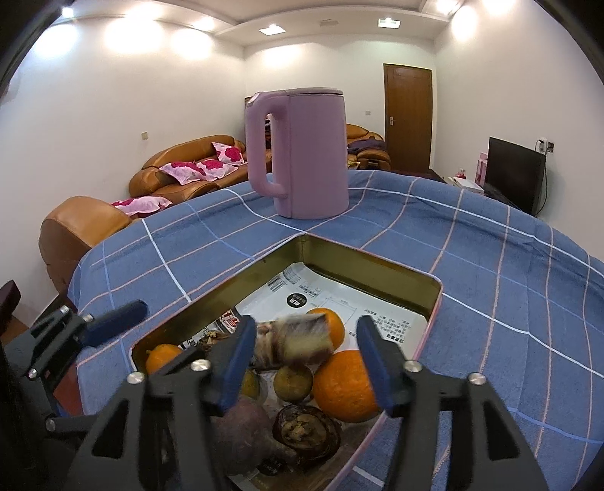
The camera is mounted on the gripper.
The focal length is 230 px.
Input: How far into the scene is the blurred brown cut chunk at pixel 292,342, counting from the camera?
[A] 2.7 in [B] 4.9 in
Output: B
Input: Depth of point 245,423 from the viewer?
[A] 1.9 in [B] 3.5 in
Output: B
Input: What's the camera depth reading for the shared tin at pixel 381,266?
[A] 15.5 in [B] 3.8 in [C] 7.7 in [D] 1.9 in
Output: C
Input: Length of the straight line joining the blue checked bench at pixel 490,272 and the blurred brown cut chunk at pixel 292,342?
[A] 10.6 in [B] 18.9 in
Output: A
